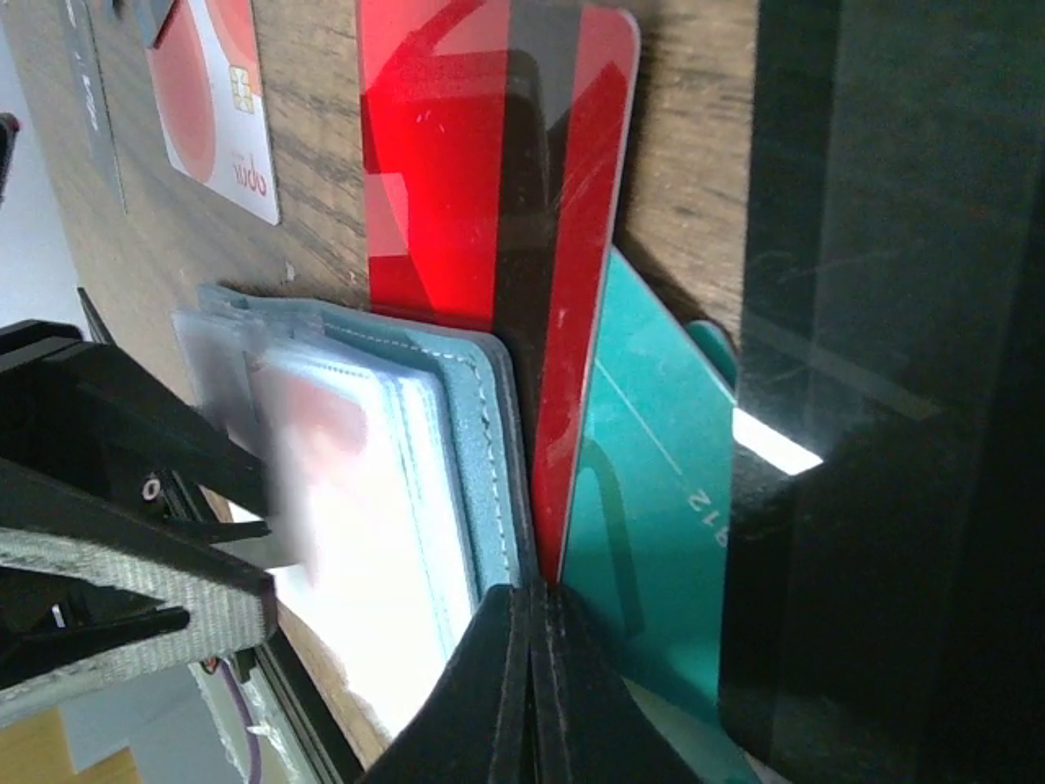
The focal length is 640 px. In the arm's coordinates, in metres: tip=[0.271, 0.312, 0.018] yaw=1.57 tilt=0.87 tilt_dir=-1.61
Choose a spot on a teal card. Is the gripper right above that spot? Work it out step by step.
Teal card: pixel (647, 534)
Spot straight below the gripper: (549, 609)
Error right in the picture ≈ 0.017 m
Error up in the picture ≈ 0.024 m
Picture right, in the arm's axes = (cos(yaw), sin(yaw)) = (cos(1.57), sin(1.57)) = (0.001, 1.000)
Picture up, in the arm's axes = (-sin(yaw), cos(yaw)) = (-1.000, 0.001)
Move = error right × picture right + error up × picture up = 0.017 × (0.001, 1.000) + 0.024 × (-1.000, 0.001) = (-0.024, 0.017) m
Target = tip + move = (0.271, 0.312) + (-0.024, 0.017) = (0.247, 0.329) m
Length of the move = √((-0.024)² + 0.017²) = 0.029 m
Lined up (within 0.02 m)? 0.029 ≥ 0.02, so no
